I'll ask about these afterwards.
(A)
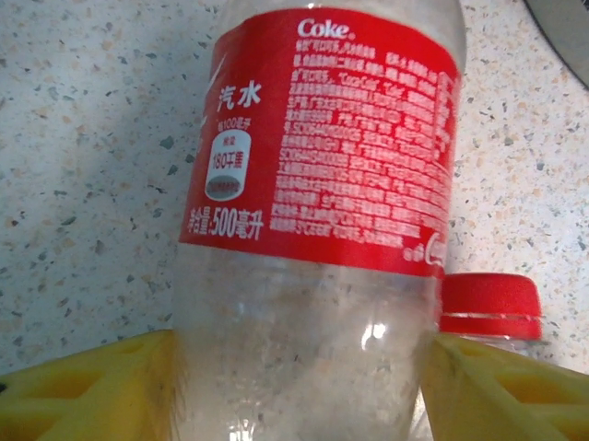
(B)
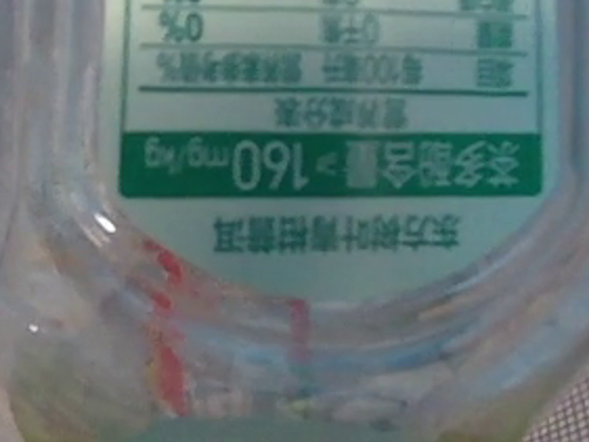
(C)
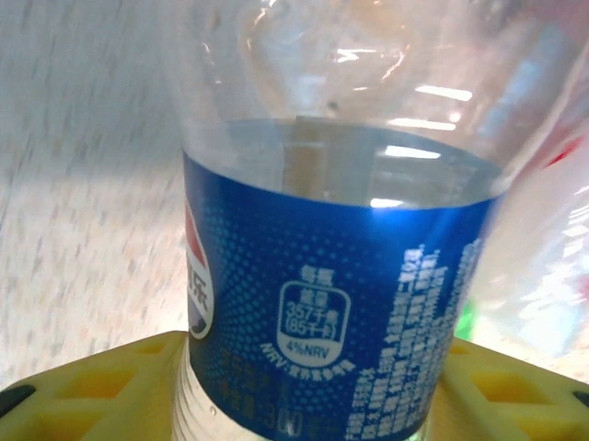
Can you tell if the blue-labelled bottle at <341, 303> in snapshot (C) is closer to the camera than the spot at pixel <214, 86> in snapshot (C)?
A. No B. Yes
B.
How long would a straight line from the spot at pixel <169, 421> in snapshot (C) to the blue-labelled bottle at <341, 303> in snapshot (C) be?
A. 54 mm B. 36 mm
A.
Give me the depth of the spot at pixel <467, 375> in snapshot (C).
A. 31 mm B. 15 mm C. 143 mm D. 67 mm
D.
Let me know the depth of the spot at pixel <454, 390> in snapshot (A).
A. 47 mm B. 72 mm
B.
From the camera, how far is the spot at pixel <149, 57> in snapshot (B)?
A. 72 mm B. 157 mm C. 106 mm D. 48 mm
A.
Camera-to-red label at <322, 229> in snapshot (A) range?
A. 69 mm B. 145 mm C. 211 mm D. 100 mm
A.
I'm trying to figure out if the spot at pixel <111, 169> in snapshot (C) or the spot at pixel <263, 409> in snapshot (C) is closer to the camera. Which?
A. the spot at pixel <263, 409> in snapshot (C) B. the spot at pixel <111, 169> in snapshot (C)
A.
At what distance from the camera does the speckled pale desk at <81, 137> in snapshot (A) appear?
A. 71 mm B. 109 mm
B.
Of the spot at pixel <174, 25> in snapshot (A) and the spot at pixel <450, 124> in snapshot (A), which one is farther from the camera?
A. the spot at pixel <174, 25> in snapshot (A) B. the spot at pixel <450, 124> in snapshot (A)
A.
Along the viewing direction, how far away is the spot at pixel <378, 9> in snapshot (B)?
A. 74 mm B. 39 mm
A.
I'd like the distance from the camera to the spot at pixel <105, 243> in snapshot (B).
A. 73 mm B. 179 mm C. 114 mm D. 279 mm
A.
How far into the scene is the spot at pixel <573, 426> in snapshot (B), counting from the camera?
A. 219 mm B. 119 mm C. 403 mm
A.
